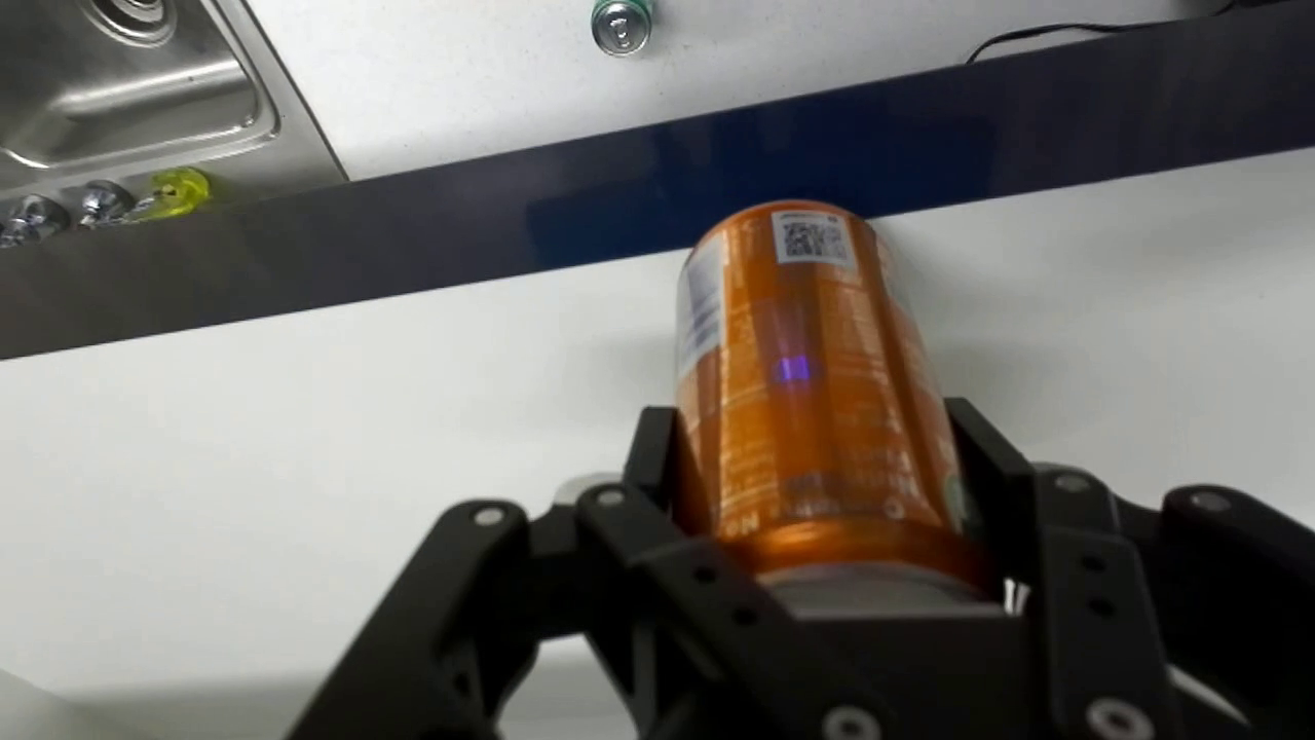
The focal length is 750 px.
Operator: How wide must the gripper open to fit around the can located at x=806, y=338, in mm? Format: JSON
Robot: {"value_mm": 52}
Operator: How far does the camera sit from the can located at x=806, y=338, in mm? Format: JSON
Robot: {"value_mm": 146}
